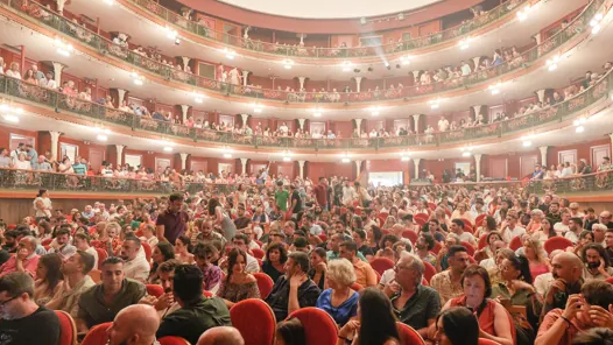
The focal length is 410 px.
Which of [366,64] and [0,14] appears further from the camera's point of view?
[366,64]

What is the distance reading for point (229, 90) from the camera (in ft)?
82.4

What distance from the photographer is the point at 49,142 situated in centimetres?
1767

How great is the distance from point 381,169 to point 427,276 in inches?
901

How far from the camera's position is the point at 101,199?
54.6ft

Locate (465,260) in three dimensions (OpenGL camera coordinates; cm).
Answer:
(152, -83, -382)

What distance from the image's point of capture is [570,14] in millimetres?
17887

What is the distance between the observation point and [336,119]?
1142 inches

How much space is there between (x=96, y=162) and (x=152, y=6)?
8.20 meters

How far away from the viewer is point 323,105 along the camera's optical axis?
27099 millimetres

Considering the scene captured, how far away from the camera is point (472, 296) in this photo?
10.1ft

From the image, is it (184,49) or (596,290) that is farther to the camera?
(184,49)

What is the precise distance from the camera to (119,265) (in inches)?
143

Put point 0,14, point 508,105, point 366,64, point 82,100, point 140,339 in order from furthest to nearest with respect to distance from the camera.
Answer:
1. point 366,64
2. point 508,105
3. point 82,100
4. point 0,14
5. point 140,339

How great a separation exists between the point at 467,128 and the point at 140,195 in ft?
55.4

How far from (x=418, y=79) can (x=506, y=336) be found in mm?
25420

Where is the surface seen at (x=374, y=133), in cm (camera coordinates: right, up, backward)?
(453, 257, -2671)

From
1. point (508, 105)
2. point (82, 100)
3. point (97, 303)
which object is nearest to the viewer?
point (97, 303)

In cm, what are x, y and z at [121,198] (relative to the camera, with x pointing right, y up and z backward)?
(-749, -106, -1758)

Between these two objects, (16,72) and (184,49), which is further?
(184,49)

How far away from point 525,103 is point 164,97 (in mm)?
19900

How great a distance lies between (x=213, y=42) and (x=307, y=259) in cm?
2253

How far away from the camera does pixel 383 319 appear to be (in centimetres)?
239
